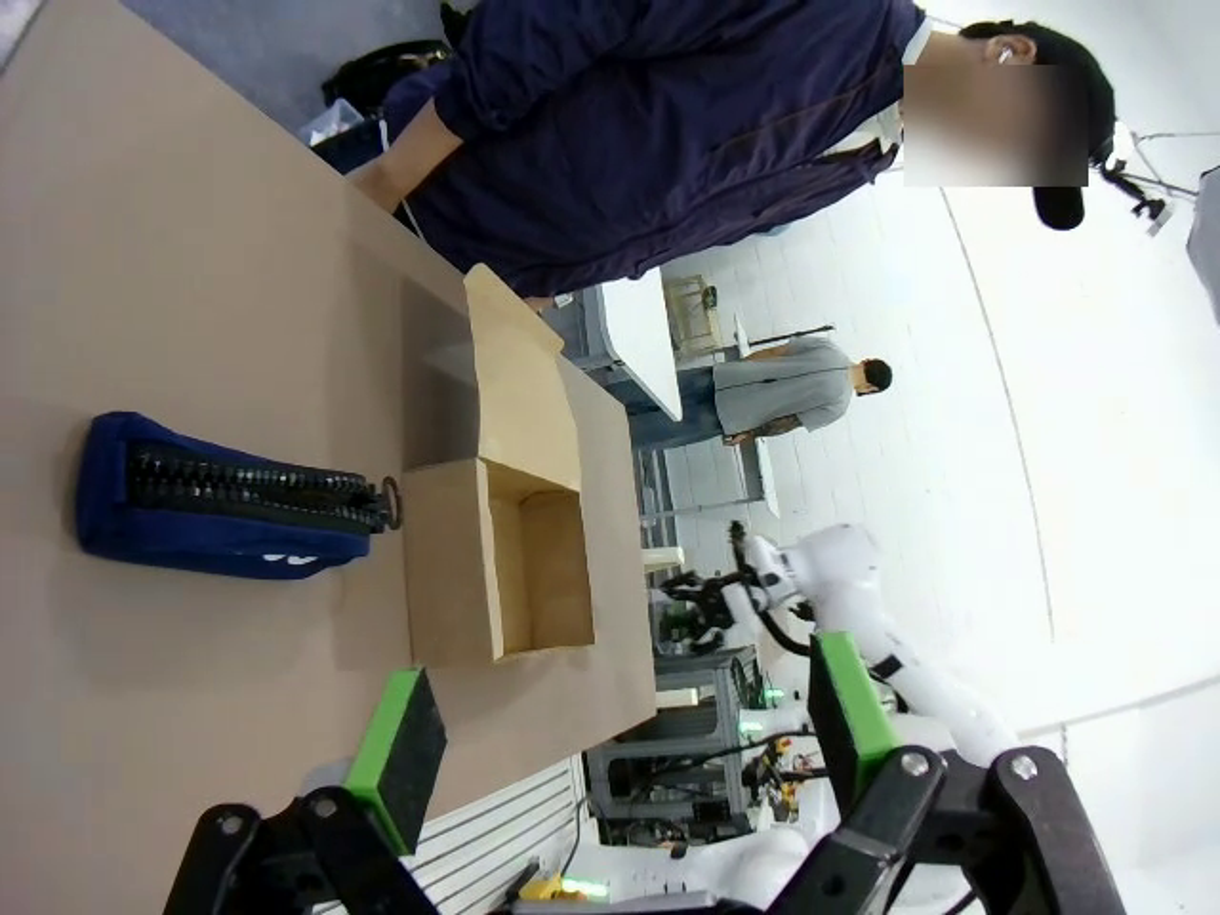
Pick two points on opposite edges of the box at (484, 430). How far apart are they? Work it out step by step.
Actual size ~ 40.9 cm
Endpoints: (471, 272), (504, 659)
Size in the image = sqrt((504 - 471)**2 + (659 - 272)**2) = 388 px
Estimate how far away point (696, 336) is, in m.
4.211
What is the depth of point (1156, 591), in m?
3.256
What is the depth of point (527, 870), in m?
0.923
